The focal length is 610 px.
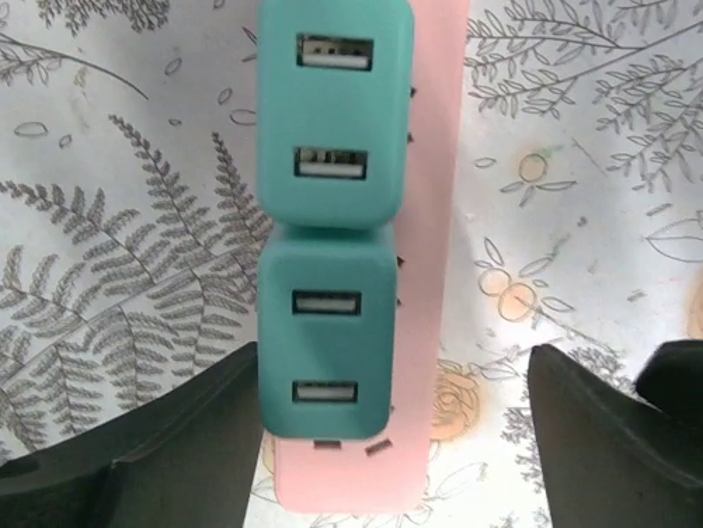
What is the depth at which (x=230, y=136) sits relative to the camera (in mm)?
176

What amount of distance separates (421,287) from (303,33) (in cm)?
7.7

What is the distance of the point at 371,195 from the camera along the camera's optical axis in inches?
4.13

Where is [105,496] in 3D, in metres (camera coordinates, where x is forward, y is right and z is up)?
(0.074, -0.029, -0.028)

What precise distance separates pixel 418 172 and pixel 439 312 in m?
0.038

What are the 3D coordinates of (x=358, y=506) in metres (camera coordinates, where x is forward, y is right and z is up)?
(0.174, 0.002, -0.070)

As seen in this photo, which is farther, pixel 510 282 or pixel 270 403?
pixel 510 282

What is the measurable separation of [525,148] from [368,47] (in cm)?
9.0

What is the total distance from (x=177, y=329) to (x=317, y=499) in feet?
0.219

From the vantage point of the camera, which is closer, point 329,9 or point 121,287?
point 329,9

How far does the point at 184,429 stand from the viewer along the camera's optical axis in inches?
3.82

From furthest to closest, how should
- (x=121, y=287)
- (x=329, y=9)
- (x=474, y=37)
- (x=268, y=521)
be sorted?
(x=268, y=521) > (x=121, y=287) > (x=474, y=37) > (x=329, y=9)

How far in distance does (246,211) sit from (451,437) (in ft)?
0.325

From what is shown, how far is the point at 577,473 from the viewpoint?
10.9 cm

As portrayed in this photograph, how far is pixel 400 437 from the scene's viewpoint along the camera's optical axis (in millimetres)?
168

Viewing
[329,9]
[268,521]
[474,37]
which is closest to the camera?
[329,9]

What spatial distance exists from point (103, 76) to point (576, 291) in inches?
5.96

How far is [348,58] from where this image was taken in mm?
99

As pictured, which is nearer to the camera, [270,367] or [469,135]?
[270,367]

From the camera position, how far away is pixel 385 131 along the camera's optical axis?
10.2 centimetres

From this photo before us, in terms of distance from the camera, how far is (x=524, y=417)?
0.197 meters

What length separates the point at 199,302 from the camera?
0.188 meters

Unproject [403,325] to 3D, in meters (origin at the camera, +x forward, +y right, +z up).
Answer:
(0.159, 0.014, -0.016)
